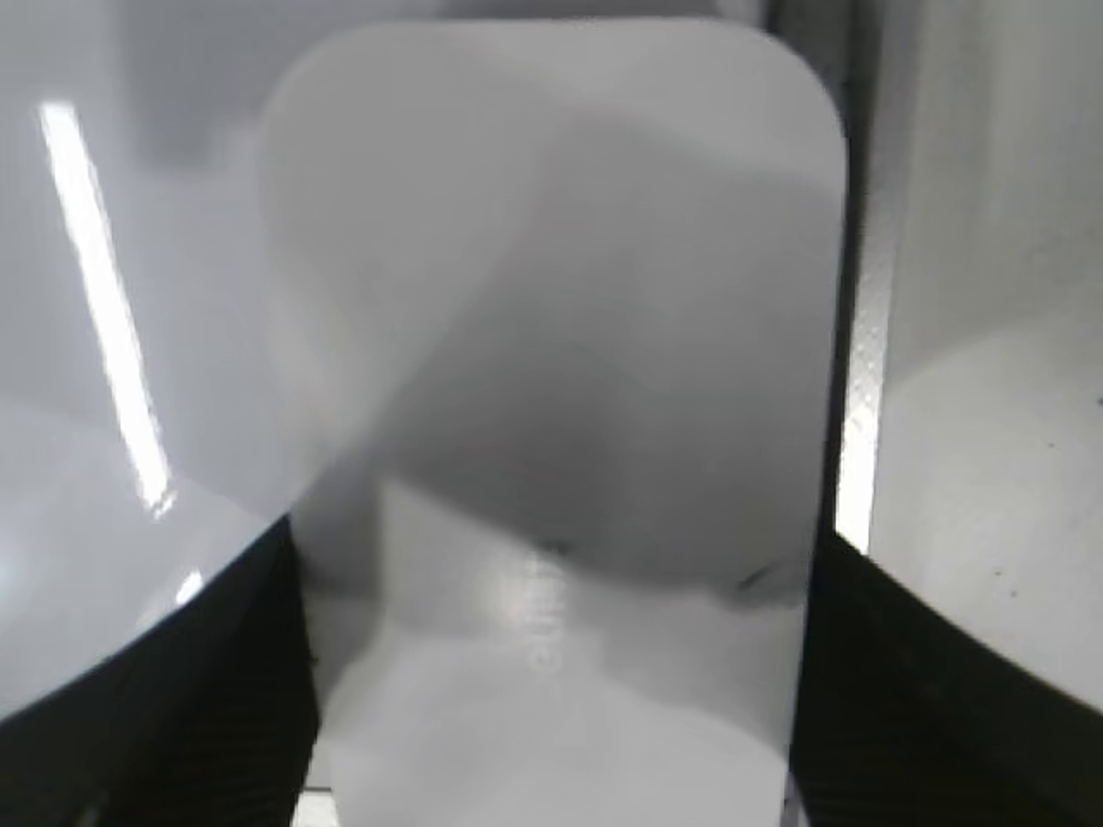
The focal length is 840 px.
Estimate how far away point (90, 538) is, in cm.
14.6
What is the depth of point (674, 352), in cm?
9.2
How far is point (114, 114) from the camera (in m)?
0.118
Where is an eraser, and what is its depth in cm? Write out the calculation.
Position in the image: (560, 345)
Edge pixels: (324, 422), (826, 422)
Size in the image = 826 - 324 = 502 px
Actual size: about 5.6 cm
Depth = focal length * actual size / size in the image = 840 * 5.6 / 502 = 9.4 cm
